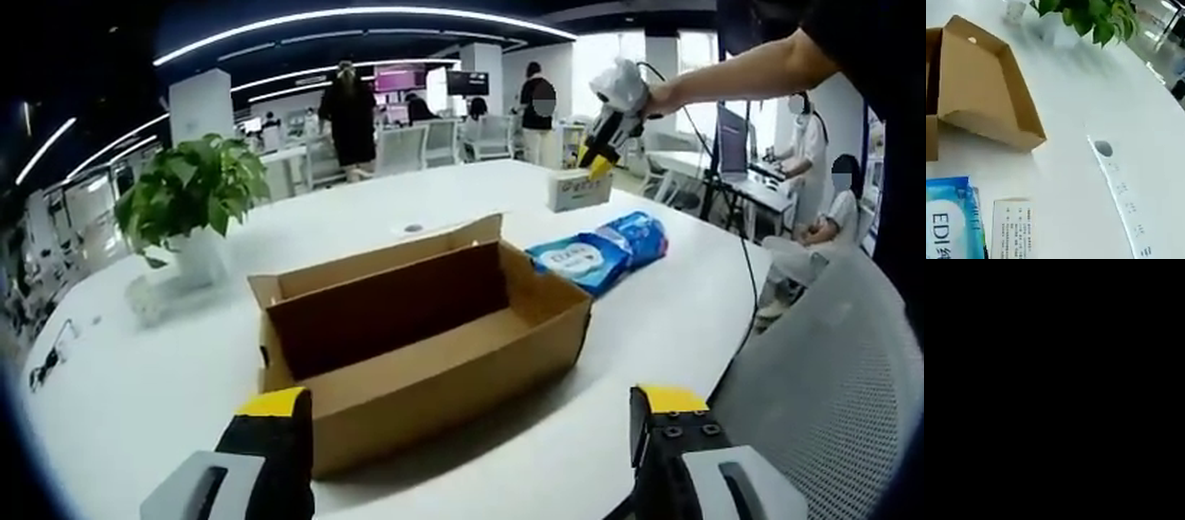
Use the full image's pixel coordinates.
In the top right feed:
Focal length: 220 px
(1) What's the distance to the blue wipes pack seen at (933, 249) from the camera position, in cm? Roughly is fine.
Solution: 18
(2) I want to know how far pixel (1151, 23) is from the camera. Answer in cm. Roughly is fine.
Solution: 528
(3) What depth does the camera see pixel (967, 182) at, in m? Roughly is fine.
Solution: 0.24
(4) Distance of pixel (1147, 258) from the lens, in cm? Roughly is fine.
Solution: 31
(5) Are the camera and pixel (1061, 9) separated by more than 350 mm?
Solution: yes
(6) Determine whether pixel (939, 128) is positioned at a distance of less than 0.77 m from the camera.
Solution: yes
